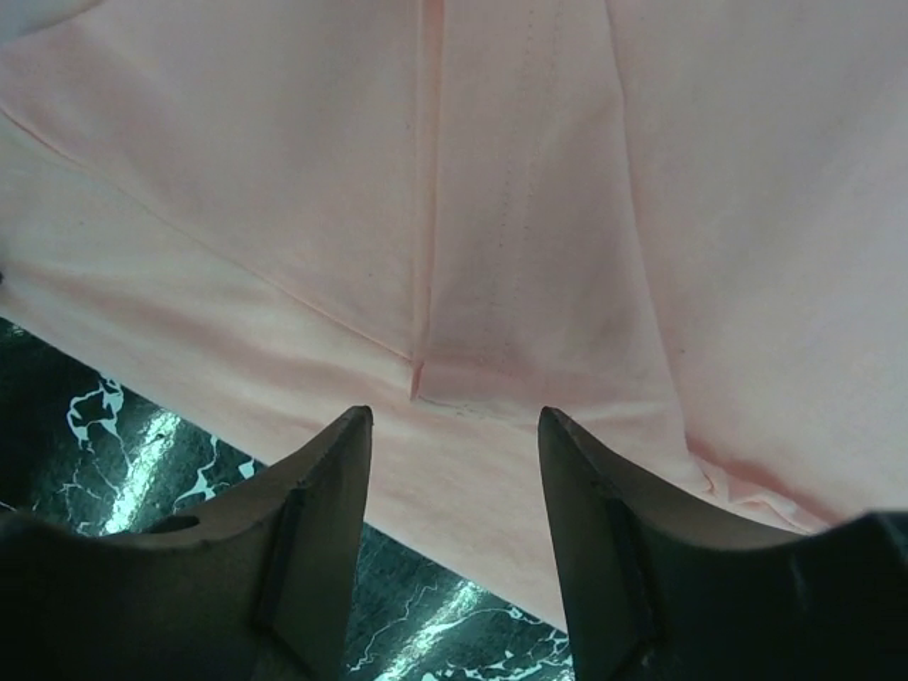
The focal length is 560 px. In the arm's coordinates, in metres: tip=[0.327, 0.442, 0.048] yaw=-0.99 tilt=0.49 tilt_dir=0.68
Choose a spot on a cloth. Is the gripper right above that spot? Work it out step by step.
Cloth: pixel (456, 216)
Where the gripper would land: (459, 373)
Gap right in the image ≈ 0.000 m
Gap up in the image ≈ 0.049 m
Image right, in the arm's axes = (cos(yaw), sin(yaw)) = (cos(-0.99), sin(-0.99)) = (0.549, -0.836)
Image up, in the arm's axes = (-sin(yaw), cos(yaw)) = (0.836, 0.549)
Move = gap right × image right + gap up × image up = 0.000 × (0.549, -0.836) + 0.049 × (0.836, 0.549) = (0.041, 0.027) m
Goal = tip + move = (0.327, 0.442) + (0.041, 0.027) = (0.368, 0.469) m
Length of the move = √(0.041² + 0.027²) = 0.049 m
Lined up (within 0.02 m)? 0.049 ≥ 0.02, so no
